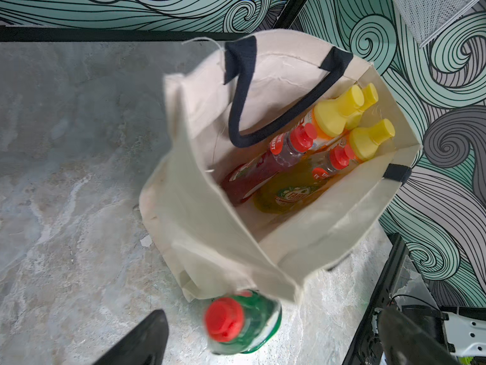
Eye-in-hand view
**if the hand moves 0.2 m straight ahead, does it still fall short of the shopping bag at x=236, y=80
A: No
B: Yes**
A

**What distance is the red bottle at x=288, y=146 from the robot's fingertips?
A: 0.209 m
B: 0.110 m**
A

**In the wrist cam, what up/down offset separates the end effector's pointing axis from the shopping bag at x=236, y=80?
A: 0.087 m up
B: 0.087 m down**
A

**How far does the shopping bag at x=236, y=80 sit to either side of the jaws?
A: 0.032 m to the right
B: 0.032 m to the left**
B

